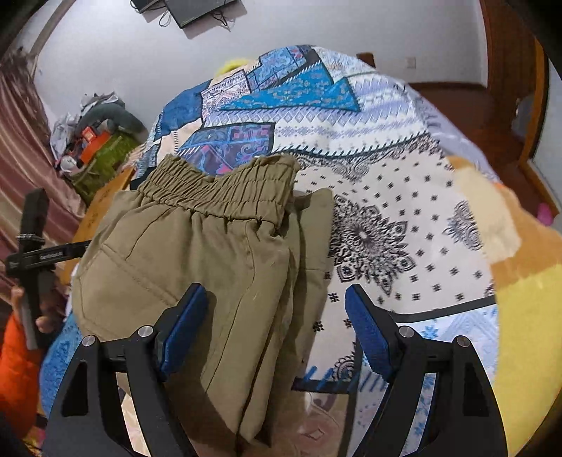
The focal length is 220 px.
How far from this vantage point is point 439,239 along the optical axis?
14.8 cm

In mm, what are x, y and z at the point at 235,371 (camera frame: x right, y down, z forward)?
(-18, 64, 86)

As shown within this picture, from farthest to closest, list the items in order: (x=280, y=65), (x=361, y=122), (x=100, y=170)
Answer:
(x=100, y=170)
(x=280, y=65)
(x=361, y=122)

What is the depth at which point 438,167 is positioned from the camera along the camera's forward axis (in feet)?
0.55

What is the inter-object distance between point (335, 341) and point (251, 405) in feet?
0.20

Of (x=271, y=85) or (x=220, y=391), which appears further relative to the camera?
(x=271, y=85)

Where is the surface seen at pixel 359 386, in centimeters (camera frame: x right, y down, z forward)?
(5.0, 9.0, 9.7)

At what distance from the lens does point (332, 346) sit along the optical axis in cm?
11.0

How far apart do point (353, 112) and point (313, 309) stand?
1.090 feet

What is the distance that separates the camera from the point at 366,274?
150 millimetres

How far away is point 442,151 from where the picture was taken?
171 millimetres

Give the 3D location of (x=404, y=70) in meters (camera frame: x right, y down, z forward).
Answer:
(0.983, -1.240, 1.067)

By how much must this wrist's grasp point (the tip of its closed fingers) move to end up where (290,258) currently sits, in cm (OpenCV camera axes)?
(0.8, -2.2, 0.2)

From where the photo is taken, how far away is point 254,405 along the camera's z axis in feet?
0.25

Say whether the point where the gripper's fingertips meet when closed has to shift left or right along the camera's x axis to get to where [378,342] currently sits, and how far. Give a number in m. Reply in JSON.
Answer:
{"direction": "right", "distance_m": 0.038}

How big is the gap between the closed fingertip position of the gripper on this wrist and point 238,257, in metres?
0.03

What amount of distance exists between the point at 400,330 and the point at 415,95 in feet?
1.44

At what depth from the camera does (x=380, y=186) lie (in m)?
0.22

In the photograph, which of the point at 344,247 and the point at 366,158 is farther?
the point at 366,158

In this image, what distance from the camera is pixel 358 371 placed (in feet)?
0.34

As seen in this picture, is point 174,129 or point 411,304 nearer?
point 411,304

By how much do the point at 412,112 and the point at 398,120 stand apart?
3.1 centimetres

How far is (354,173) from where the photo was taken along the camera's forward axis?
251 mm

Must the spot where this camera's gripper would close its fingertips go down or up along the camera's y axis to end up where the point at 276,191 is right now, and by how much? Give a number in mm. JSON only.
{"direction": "up", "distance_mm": 69}

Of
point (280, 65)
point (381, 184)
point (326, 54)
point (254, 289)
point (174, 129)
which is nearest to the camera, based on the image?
point (254, 289)

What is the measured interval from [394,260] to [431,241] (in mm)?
39

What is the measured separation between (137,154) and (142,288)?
109.3 cm
